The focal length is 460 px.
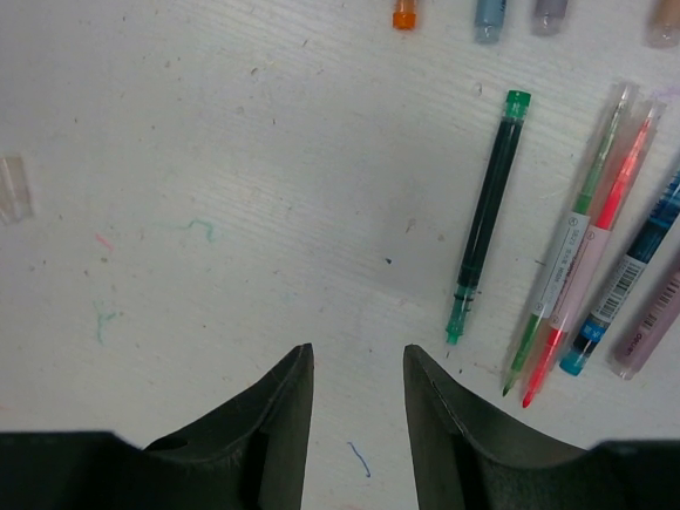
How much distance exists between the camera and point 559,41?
0.593 feet

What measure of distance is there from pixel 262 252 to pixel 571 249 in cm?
14.4

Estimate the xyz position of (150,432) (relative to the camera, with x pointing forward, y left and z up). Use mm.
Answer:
(282, 115, -108)

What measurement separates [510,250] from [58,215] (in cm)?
23.9

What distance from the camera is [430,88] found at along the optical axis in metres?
0.197

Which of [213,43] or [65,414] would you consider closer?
[213,43]

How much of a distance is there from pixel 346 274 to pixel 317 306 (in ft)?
0.077

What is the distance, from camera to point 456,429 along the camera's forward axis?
0.255ft

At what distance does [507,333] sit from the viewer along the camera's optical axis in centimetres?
21.5

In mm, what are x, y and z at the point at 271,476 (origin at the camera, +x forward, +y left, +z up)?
(79, 12, -38)

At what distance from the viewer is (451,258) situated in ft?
0.697

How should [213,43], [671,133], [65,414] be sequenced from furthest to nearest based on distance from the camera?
[65,414] → [213,43] → [671,133]

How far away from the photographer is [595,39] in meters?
0.178

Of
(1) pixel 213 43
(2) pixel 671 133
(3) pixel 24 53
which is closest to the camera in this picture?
(2) pixel 671 133

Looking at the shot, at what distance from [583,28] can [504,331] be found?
13.2 centimetres

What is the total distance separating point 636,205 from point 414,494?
0.606 ft

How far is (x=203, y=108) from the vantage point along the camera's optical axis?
0.224 m

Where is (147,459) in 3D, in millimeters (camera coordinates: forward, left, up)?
(40, 17, -18)

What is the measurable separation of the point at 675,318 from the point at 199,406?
0.246m

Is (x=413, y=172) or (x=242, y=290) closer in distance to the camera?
(x=413, y=172)

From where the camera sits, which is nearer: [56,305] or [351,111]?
[351,111]

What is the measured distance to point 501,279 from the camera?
20.9 cm

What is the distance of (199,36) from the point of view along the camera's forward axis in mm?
216
